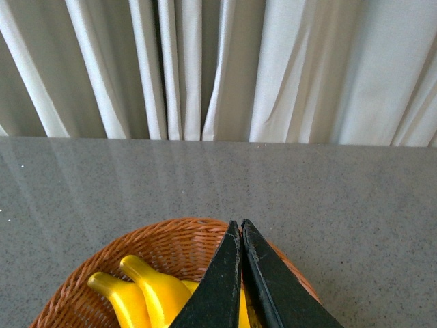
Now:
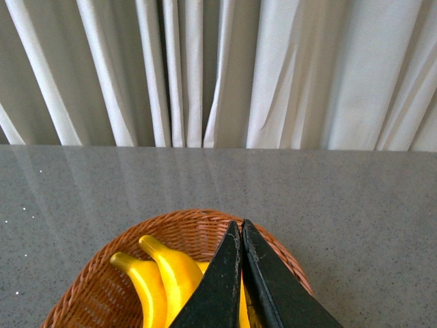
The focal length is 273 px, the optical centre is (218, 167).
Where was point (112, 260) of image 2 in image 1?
[90, 282]
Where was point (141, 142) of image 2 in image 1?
[134, 133]
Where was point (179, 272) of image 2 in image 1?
[168, 305]
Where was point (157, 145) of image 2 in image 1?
[151, 138]
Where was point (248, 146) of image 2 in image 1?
[251, 139]
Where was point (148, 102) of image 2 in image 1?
[141, 90]
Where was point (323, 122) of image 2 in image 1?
[335, 114]
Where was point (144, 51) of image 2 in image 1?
[135, 32]
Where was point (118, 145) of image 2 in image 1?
[109, 137]
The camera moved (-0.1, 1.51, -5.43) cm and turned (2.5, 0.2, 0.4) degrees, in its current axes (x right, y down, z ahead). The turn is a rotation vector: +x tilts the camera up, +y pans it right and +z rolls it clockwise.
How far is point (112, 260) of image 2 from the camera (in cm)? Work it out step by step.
Same point in image 1: (90, 282)
Lens distortion: small
With the camera's turn undone = (90, 282) rotated by (-2.5, -0.2, -0.4) degrees = (87, 297)
Disparity in y = 297 - 260 = 37 px
Pixels from centre = 297 - 167 = 130 px
Depth = (focal length · move down - pixels from centre · move ahead) / disparity = (273 · 1.51 - 130 · (-5.43)) / 37 = (412.23 - (-705.9)) / 37 = 1118.13 / 37 = 30.2 cm
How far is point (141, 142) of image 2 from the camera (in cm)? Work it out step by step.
Same point in image 1: (134, 133)
Lens distortion: small
With the camera's turn undone = (134, 133) rotated by (-2.5, -0.2, -0.4) degrees = (133, 146)
Disparity in x = 133 - 141 = -8 px, too small to triangulate
Depth by eye ≈ 66.6 cm
